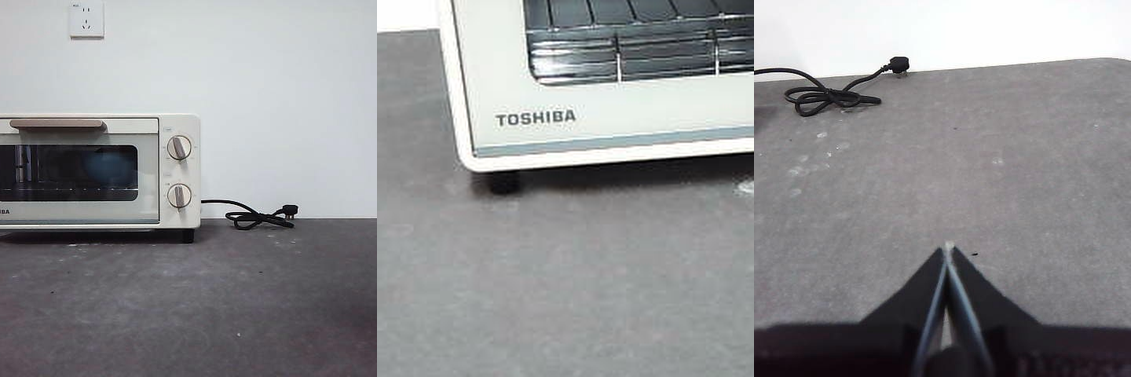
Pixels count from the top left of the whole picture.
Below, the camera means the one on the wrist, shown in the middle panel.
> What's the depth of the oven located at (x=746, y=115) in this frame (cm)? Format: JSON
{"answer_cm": 40.8}
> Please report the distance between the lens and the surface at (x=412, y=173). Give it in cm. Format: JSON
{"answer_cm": 46.9}
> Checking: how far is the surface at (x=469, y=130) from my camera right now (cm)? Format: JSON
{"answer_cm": 40.7}
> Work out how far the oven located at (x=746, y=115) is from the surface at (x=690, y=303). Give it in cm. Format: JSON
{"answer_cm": 12.0}
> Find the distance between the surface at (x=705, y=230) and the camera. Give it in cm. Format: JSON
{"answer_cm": 39.5}
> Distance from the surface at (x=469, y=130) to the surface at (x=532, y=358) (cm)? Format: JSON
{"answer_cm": 14.4}
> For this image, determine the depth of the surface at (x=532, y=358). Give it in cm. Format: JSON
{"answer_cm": 31.1}
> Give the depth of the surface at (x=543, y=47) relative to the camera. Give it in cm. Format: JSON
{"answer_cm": 38.7}
